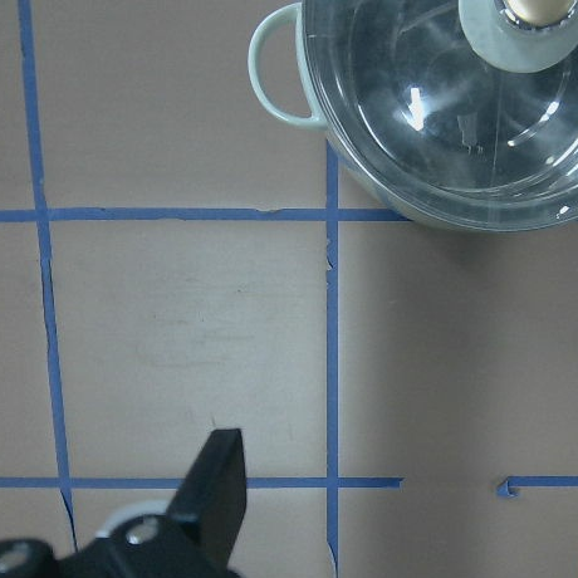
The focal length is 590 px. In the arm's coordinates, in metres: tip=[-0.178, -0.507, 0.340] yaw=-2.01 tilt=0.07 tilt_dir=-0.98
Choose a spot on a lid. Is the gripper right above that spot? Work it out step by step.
Lid: at (505, 126)
Spot straight below the gripper: (385, 286)
Gap right in the image ≈ 0.089 m
Gap up in the image ≈ 0.124 m
Image right, in the arm's axes = (cos(yaw), sin(yaw)) = (cos(-2.01), sin(-2.01)) = (-0.425, -0.905)
Image up, in the arm's axes = (-sin(yaw), cos(yaw)) = (0.905, -0.425)
Move = gap right × image right + gap up × image up = 0.089 × (-0.425, -0.905) + 0.124 × (0.905, -0.425) = (0.074, -0.133) m
Target = tip + move = (-0.178, -0.507) + (0.074, -0.133) = (-0.104, -0.640) m
Distance to move = √(0.074² + (-0.133)²) = 0.152 m
Lined up (within 0.02 m)? 0.152 ≥ 0.02, so no
